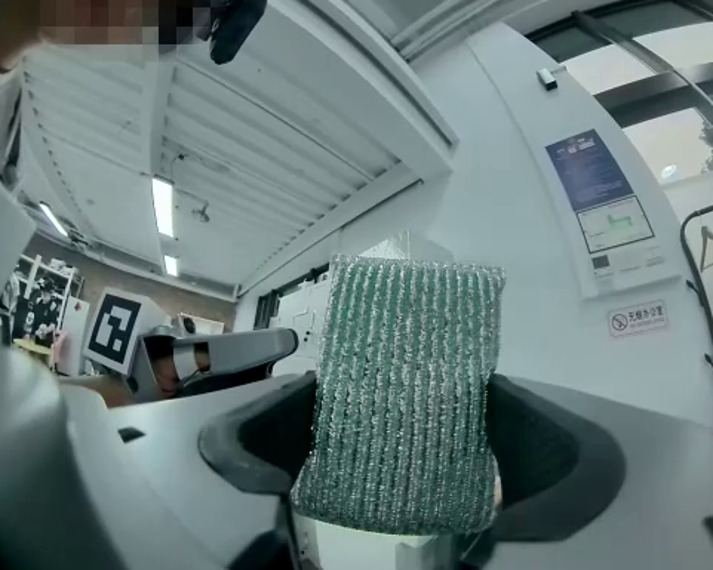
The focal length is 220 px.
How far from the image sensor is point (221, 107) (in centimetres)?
123.0

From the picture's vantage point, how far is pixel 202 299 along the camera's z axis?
4.622 metres

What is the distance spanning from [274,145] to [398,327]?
76.32 inches

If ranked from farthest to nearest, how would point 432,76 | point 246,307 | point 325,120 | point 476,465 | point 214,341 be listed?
point 246,307 → point 432,76 → point 325,120 → point 214,341 → point 476,465

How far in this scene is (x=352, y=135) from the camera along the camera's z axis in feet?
4.622

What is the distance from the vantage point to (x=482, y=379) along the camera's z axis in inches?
3.62

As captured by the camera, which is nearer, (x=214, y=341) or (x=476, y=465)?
(x=476, y=465)

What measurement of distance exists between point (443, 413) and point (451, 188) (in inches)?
59.11

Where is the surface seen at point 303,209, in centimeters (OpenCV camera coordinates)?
(-57.9, -78.5, 229.8)

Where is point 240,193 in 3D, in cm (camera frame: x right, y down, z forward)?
(-120.8, -90.3, 211.7)

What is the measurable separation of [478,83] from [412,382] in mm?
2322

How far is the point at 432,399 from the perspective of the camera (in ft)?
0.309

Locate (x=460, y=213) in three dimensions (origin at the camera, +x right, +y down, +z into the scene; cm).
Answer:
(61.5, -42.6, 119.9)

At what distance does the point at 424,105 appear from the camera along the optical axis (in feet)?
3.704

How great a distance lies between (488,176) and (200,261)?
4.649 meters

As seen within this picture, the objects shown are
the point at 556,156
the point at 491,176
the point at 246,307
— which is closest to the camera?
the point at 556,156

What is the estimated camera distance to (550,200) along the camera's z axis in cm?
78.9

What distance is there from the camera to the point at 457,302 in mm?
100

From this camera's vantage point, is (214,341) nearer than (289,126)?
Yes

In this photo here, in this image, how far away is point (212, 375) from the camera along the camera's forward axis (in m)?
0.165

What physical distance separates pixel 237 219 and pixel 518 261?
2.852 meters

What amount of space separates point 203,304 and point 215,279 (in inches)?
23.90

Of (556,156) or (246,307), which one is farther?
(246,307)
